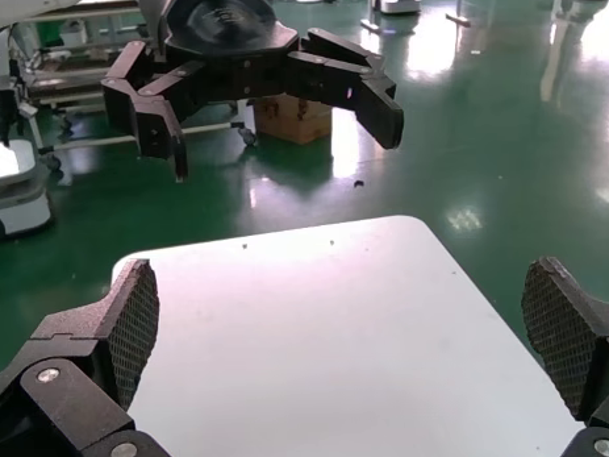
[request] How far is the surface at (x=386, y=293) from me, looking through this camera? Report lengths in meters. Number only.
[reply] 0.891
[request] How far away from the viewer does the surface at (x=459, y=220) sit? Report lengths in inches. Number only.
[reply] 95.8
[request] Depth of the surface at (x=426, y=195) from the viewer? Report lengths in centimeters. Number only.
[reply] 262.7
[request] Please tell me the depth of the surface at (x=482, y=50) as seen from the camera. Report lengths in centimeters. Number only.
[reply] 473.6
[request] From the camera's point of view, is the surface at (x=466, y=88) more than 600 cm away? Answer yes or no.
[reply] No.
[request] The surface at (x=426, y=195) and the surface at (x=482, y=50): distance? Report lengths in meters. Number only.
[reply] 2.637
